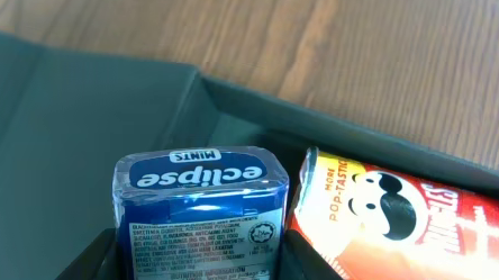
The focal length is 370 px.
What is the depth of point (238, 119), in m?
0.268
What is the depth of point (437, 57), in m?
0.258
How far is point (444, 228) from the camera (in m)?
0.176
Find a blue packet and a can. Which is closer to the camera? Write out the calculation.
Blue packet: pixel (200, 197), depth ≈ 7.6 cm
Can: pixel (415, 237), depth ≈ 17.5 cm
Compare the depths: 7.6 < 17.5
Closer: blue packet
